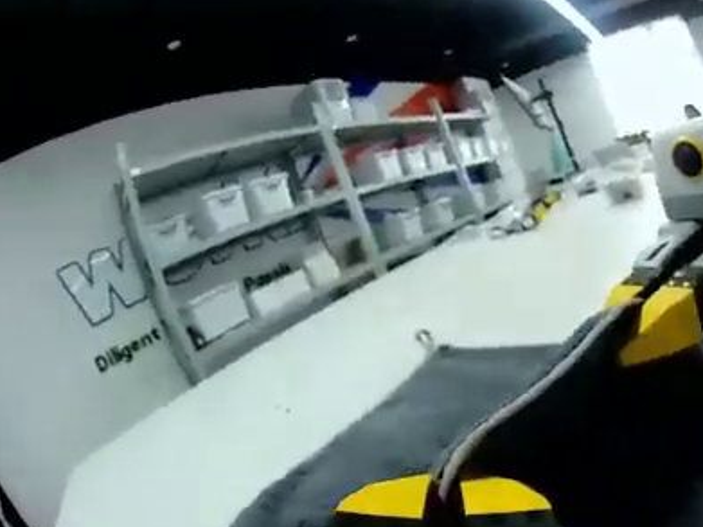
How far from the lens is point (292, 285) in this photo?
272.2 centimetres

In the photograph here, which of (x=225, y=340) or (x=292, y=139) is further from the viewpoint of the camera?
(x=292, y=139)

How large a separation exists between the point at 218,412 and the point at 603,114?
5.947 m

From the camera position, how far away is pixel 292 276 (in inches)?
107.45

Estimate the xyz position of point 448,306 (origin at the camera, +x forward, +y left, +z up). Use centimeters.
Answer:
(67.1, -17.6, -7.8)

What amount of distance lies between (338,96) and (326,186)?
81.8 centimetres

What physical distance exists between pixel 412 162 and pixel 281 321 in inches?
70.99

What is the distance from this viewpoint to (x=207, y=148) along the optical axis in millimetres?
2251

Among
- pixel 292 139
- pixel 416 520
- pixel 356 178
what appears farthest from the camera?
pixel 356 178

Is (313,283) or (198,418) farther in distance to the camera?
(313,283)

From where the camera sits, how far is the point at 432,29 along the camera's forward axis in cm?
349.5

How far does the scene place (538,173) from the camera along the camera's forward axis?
201.23 inches

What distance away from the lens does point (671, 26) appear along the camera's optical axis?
3.046 metres

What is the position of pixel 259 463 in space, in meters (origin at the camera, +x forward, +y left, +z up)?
(0.387, 0.116, -0.222)

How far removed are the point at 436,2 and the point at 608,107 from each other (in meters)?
3.198

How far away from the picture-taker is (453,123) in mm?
4136

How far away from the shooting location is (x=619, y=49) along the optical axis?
12.627 ft
